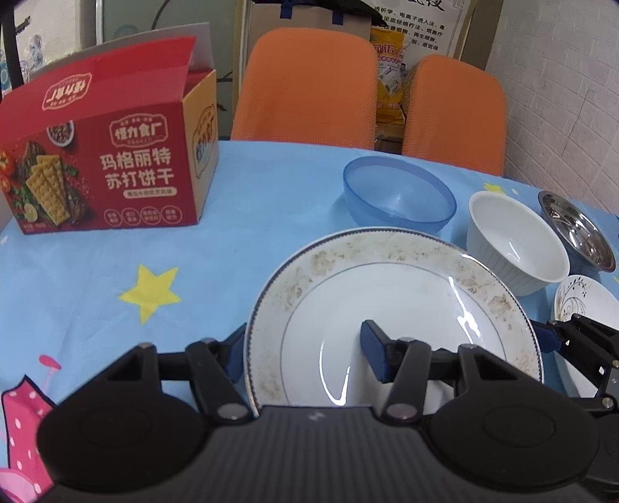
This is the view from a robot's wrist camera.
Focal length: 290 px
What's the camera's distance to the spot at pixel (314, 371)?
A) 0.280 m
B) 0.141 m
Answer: B
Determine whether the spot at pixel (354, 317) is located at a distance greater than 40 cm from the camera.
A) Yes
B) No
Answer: B
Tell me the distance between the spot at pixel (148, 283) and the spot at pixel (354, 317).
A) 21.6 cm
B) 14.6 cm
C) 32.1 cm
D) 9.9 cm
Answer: B
